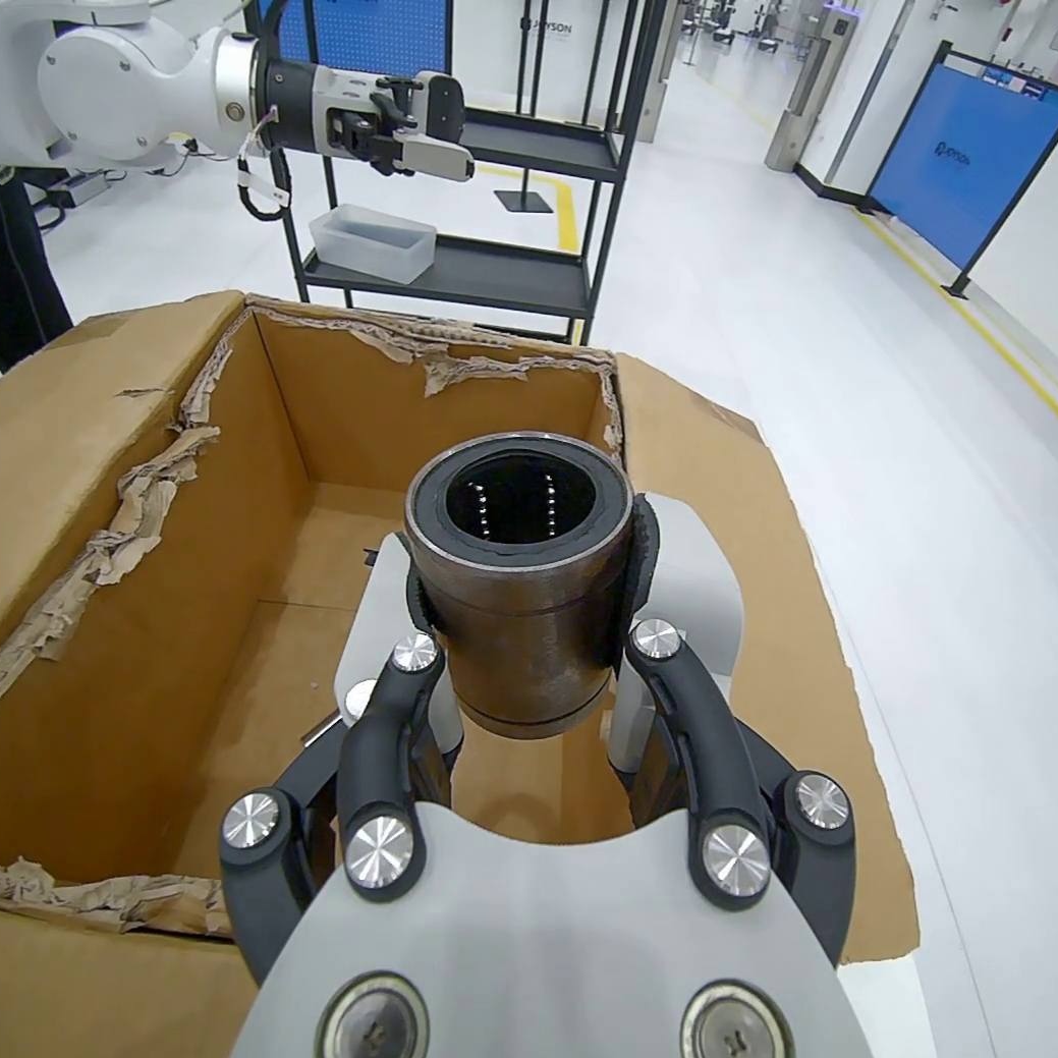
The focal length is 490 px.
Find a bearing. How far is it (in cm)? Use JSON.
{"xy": [515, 632], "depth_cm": 10.0}
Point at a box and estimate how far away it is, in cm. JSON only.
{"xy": [125, 609], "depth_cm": 21.0}
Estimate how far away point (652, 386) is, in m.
0.300
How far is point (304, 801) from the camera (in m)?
0.075
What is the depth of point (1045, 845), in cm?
97.1
